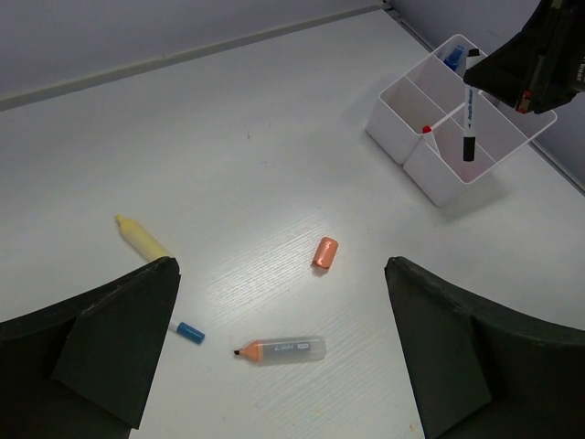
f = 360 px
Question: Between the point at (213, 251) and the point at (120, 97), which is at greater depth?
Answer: the point at (120, 97)

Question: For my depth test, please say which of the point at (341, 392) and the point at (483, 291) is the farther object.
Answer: the point at (483, 291)

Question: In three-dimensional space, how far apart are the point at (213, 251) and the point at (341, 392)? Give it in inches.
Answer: about 8.8 inches

